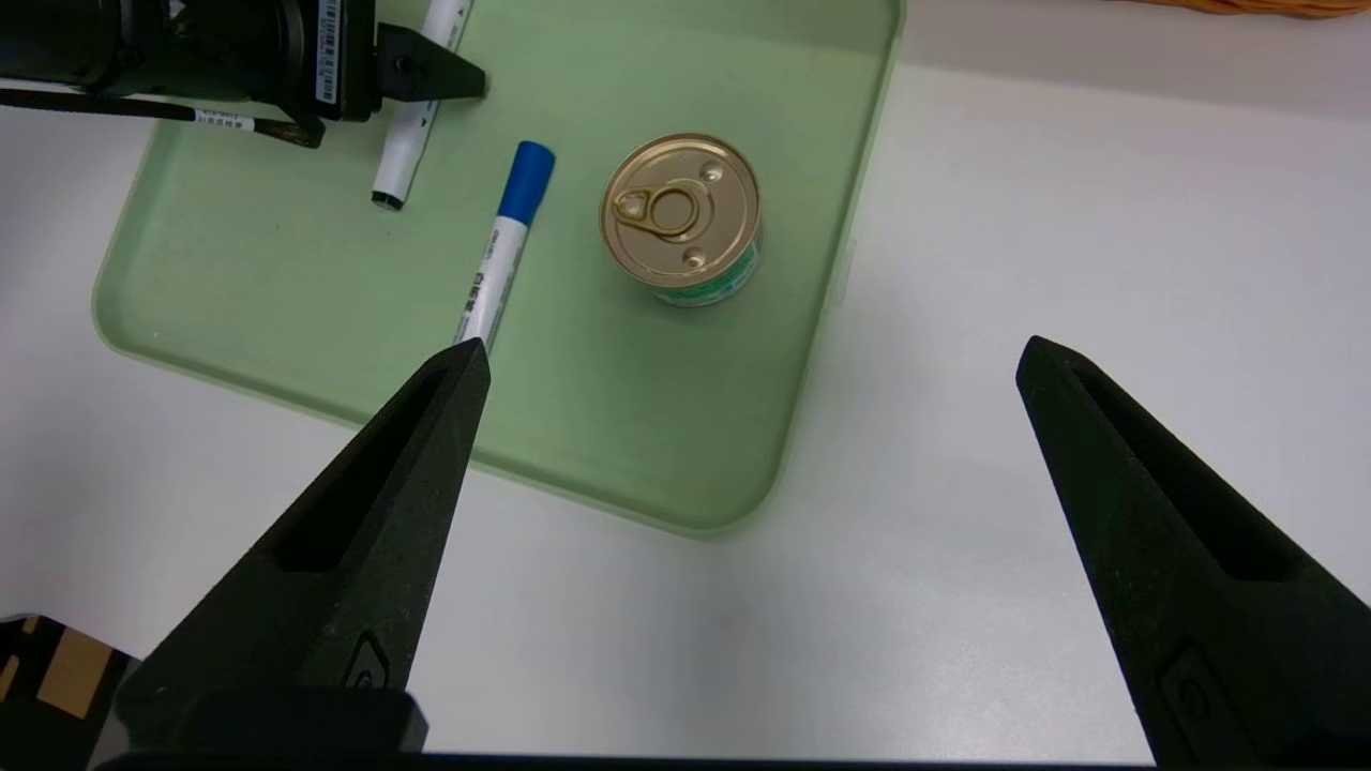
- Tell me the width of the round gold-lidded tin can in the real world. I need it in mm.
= 65
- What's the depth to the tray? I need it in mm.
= 358
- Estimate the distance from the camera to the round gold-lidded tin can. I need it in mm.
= 282
